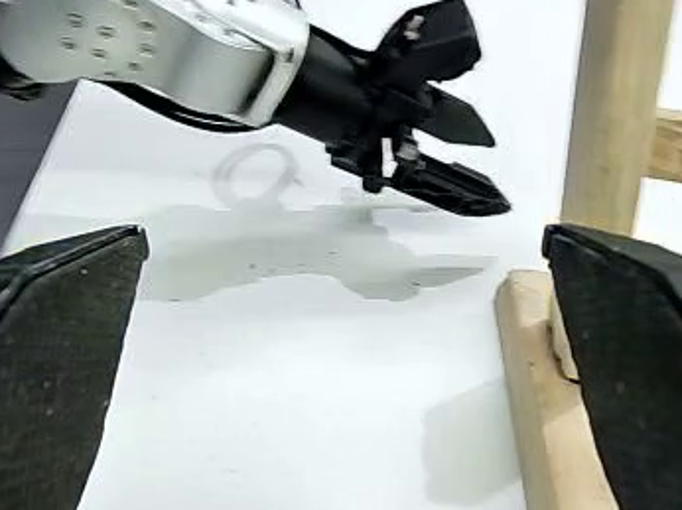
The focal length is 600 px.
### Is the surface at x=456, y=503 more distant from the camera than 500 millimetres? Yes or no?
No.

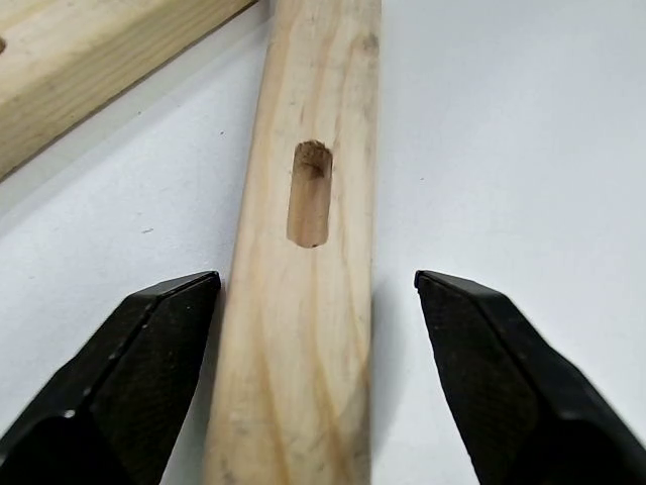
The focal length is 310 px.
### Is the slanted leg near x=308, y=253 more distant from the camera than 50 millimetres? Yes or no?
Yes.

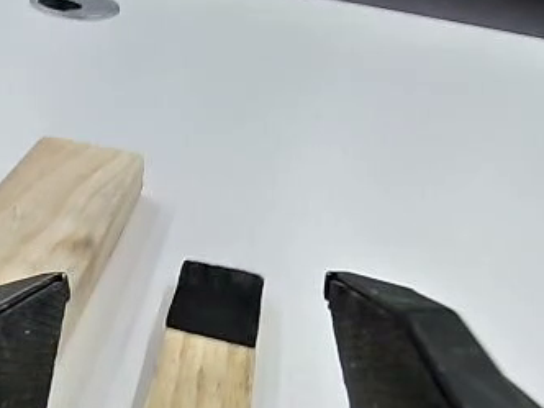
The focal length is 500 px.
### Is the surface at x=451, y=312 more distant from the camera than 40 millimetres? Yes or no?
Yes.

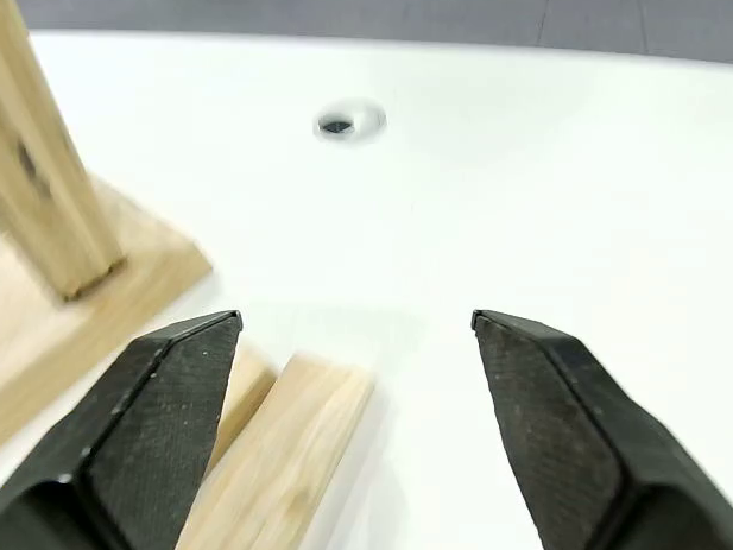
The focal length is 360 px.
### Is the surface at x=126, y=214 more distant from the camera than 94 millimetres? Yes or no?
Yes.

